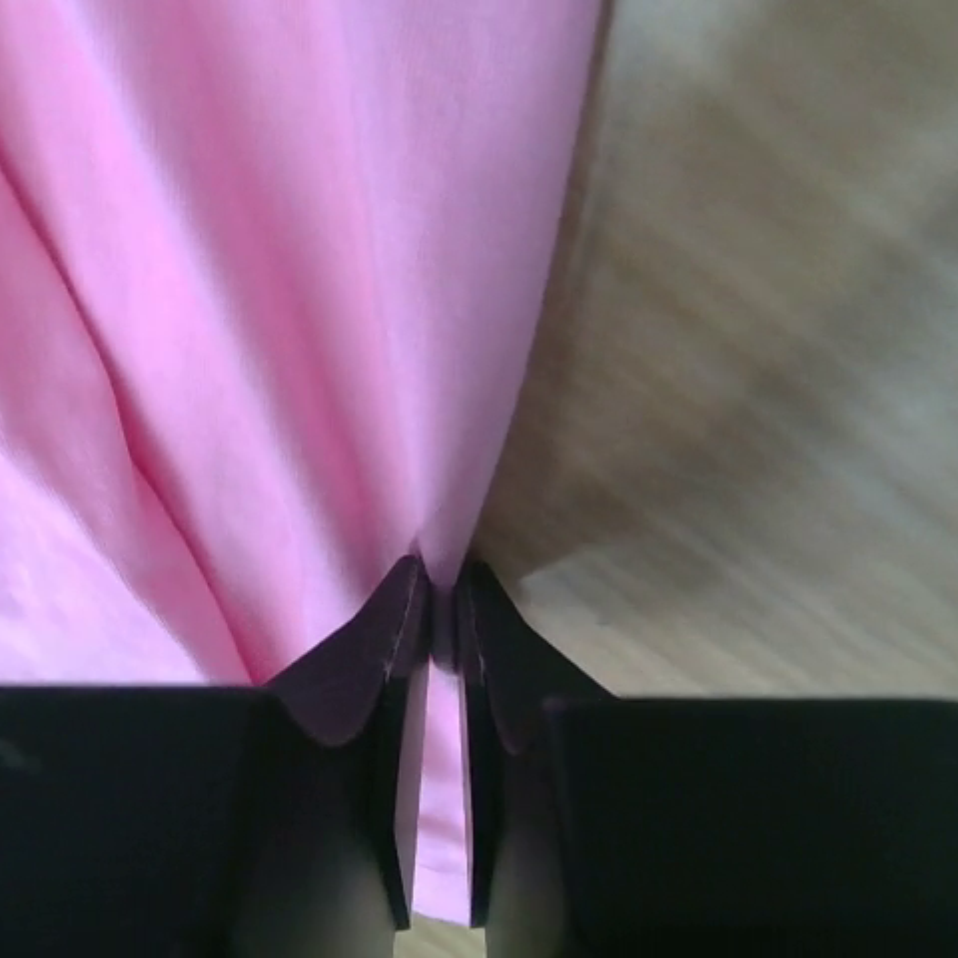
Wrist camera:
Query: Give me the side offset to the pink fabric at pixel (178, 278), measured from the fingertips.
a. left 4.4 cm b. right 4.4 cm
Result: a
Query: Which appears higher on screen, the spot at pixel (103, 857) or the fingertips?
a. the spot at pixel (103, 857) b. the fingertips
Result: b
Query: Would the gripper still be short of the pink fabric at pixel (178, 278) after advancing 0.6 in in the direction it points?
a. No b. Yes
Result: b
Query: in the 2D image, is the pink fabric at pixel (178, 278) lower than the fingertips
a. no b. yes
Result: a
